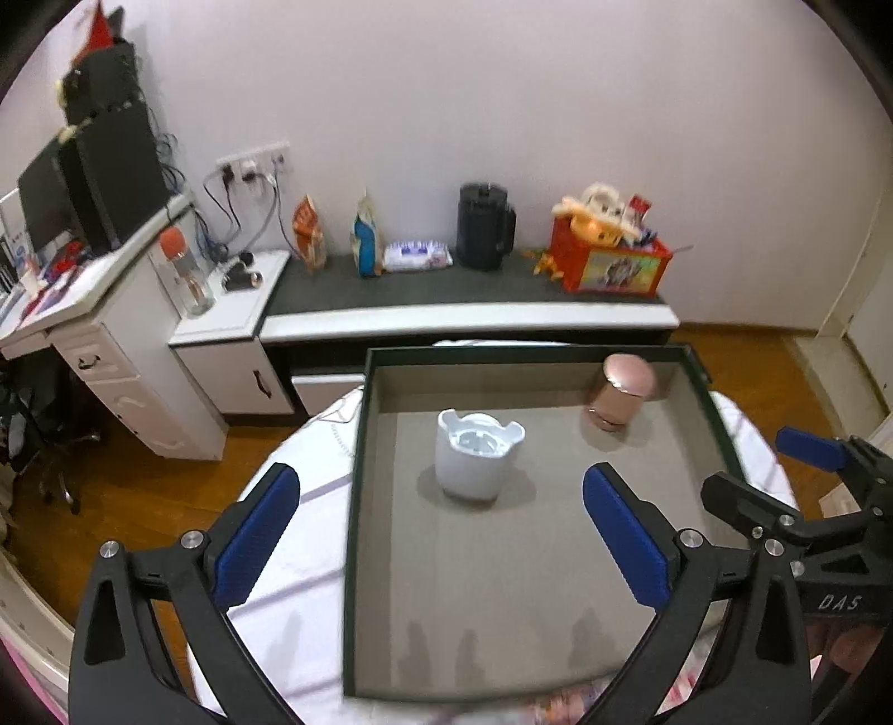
From the camera's view, to catch the rose-gold metal canister before it topples sideways into the black jug, put the support on its left or right side?
(A) right (B) left
Answer: B
Swinging the camera to the right, is the red toy crate at pixel (611, 262) lost from view later or earlier than the middle of the current shot?
(A) later (B) earlier
Answer: A
If someone denied that the rose-gold metal canister is farther from the camera than the black jug, would they be right or wrong?
(A) wrong (B) right
Answer: B
Suppose a toy car drives from the rose-gold metal canister straight to the photo's right side. Does it have to cross the middle of the photo?
(A) no (B) yes
Answer: A
